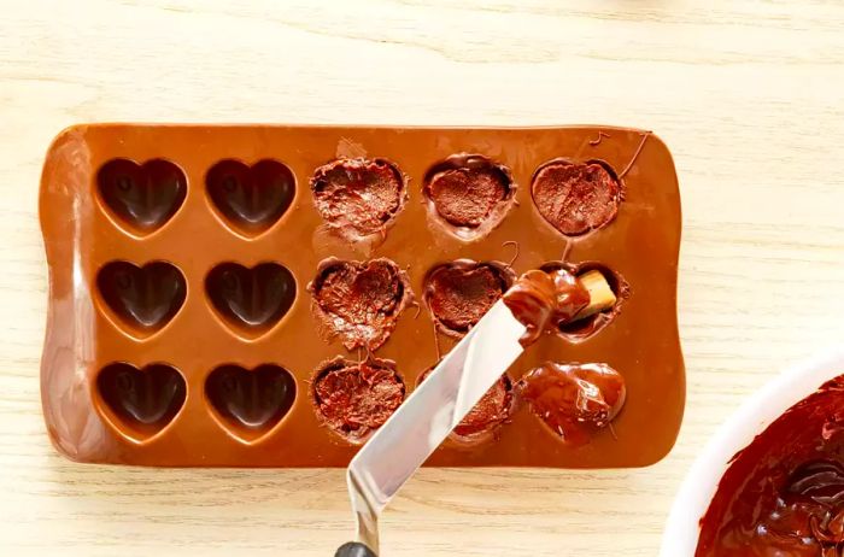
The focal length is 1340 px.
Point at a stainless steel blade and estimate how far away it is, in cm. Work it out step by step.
Location: (429, 415)
Endpoints: (355, 514), (511, 314)
Span in pixels = sqrt((511 - 355)^2 + (514 - 314)^2) = 254 px
Actual span ≈ 8.0 cm
Distance = focal length * actual span / span in pixels = 1340 * 8.0 / 254 = 42.2 cm
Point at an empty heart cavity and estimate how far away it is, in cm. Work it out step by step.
Location: (141, 192)
Endpoints: (97, 185), (183, 198)
Span in pixels = sqrt((183 - 97)^2 + (198 - 185)^2) = 87 px
Actual span ≈ 3.0 cm
Distance = focal length * actual span / span in pixels = 1340 * 3.0 / 87 = 46.2 cm
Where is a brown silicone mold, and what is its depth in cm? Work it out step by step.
Location: (344, 288)
Endpoints: (50, 298), (672, 269)
Span in pixels = sqrt((672 - 50)^2 + (298 - 269)^2) = 623 px
Actual span ≈ 20.7 cm
Distance = focal length * actual span / span in pixels = 1340 * 20.7 / 623 = 44.5 cm
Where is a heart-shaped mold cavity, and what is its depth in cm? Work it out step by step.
Location: (574, 398)
Endpoints: (519, 393), (623, 402)
Span in pixels = sqrt((623 - 519)^2 + (402 - 393)^2) = 104 px
Actual span ≈ 3.5 cm
Distance = focal length * actual span / span in pixels = 1340 * 3.5 / 104 = 45.1 cm
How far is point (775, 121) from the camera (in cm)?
47.3
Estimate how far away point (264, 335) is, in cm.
44.8
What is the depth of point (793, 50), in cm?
47.3
